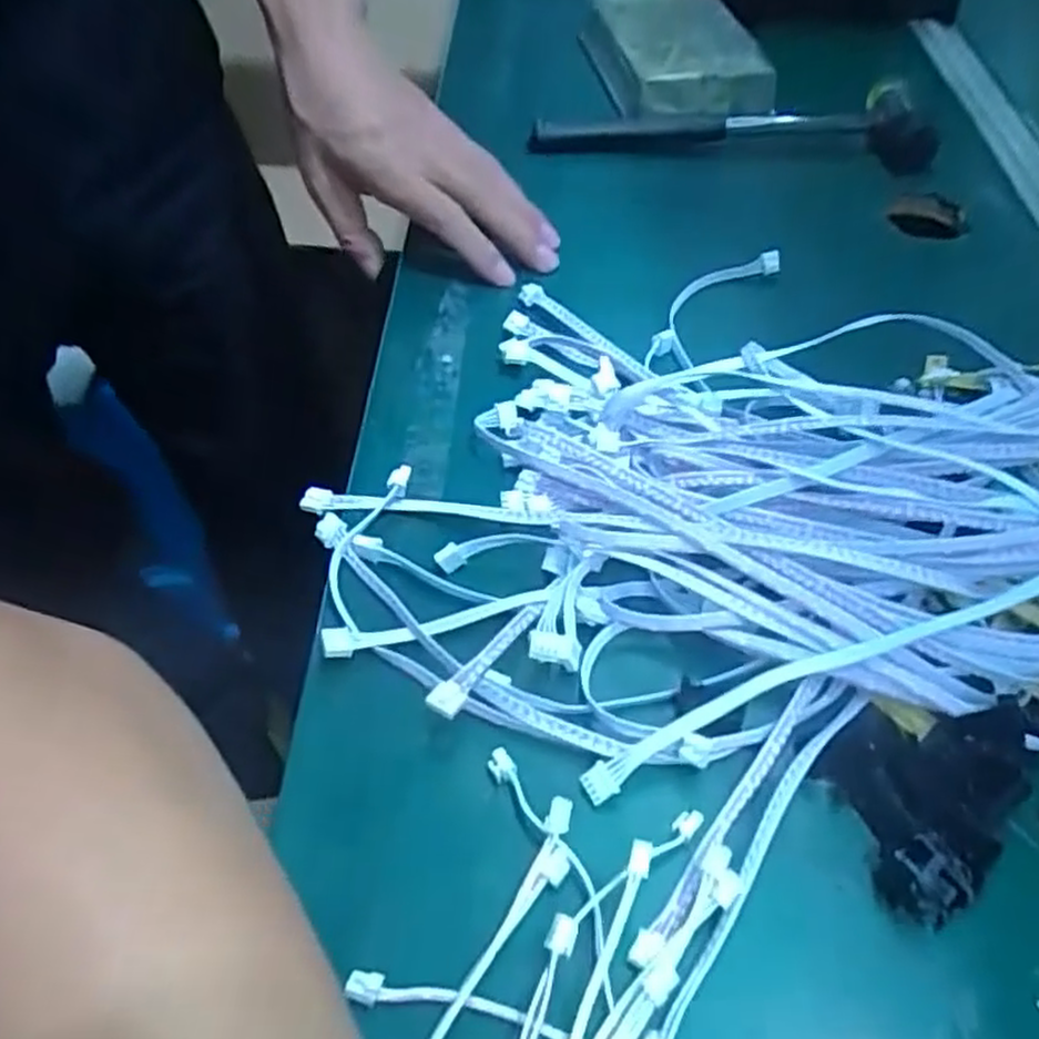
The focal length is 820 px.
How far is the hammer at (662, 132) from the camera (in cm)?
57.4
